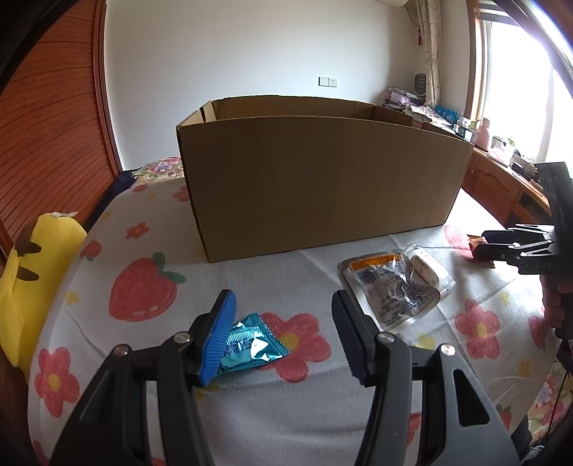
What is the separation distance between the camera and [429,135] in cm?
15.0

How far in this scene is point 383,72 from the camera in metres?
1.503

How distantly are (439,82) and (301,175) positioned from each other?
217.0 cm

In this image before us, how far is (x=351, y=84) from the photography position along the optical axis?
1579 mm

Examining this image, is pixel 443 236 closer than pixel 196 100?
Yes

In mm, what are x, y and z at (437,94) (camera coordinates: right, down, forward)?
(1339, -1262, 1269)

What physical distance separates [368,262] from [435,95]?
2.078 m

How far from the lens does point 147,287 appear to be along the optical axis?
0.541ft

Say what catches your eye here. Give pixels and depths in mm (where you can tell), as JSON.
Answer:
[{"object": "yellow plush toy", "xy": [25, 283]}, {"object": "silver-and-orange pouch", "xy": [389, 286], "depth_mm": 156}, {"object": "wooden panelling", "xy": [47, 118]}, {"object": "big brown cardboard box", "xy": [319, 182], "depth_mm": 161}, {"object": "teal snack packet", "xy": [251, 340], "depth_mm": 125}]

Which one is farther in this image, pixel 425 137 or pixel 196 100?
pixel 196 100

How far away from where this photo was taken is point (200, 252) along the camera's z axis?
20.2 centimetres

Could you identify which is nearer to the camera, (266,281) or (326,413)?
(326,413)

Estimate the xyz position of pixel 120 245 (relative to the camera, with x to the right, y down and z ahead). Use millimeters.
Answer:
(-192, 9, 204)

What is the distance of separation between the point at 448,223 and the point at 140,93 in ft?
6.992

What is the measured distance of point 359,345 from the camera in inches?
2.90

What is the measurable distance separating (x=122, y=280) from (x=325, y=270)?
193 mm

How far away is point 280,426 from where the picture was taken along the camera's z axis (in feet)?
0.300

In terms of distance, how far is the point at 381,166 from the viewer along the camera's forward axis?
163mm
